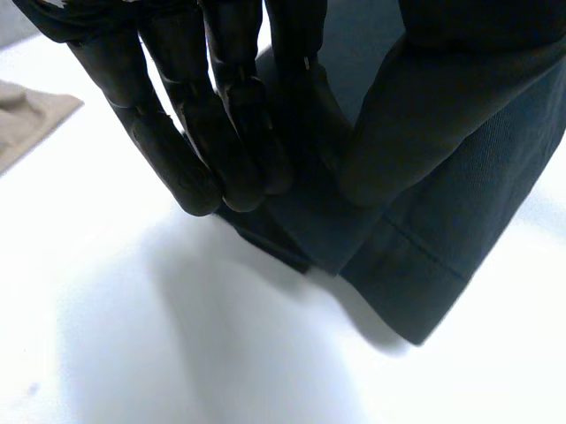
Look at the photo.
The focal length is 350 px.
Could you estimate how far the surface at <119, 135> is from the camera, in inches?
Around 12.3 in.

